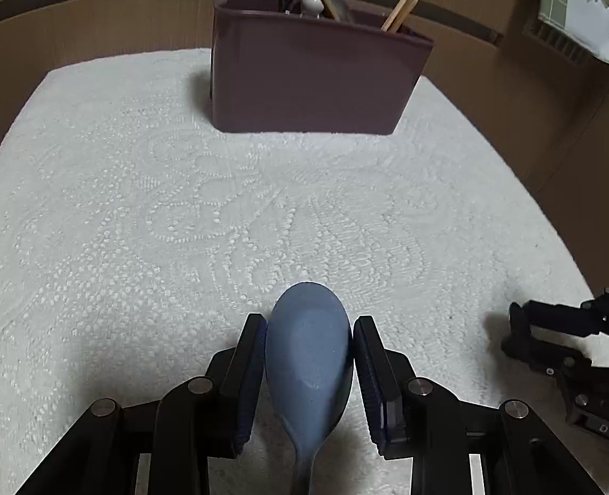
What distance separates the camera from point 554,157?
0.706 m

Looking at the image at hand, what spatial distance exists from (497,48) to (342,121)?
0.430 metres

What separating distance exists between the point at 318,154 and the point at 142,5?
300 millimetres

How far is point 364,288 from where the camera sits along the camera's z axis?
0.630 ft

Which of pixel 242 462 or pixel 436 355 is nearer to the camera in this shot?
pixel 242 462

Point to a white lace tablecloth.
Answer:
(227,223)

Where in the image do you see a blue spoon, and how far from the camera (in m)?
[307,356], 0.102 m

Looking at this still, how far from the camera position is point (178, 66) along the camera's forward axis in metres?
0.317

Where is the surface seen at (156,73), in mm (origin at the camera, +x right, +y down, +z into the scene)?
(-165, -191, 301)

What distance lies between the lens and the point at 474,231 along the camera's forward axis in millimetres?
246

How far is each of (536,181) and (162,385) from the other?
1026 millimetres

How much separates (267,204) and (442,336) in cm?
14.0

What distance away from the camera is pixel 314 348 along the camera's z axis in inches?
4.16

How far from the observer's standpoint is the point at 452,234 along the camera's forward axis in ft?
0.781

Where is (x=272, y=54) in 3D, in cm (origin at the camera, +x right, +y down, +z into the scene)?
(-2.4, -13.9, 20.7)

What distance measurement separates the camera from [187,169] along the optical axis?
222 mm

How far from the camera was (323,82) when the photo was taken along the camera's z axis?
0.782 feet

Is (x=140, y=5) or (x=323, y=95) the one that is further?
(x=140, y=5)

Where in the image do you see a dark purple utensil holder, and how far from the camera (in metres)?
(312, 84), 0.238 metres

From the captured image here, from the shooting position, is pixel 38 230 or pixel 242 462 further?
pixel 38 230
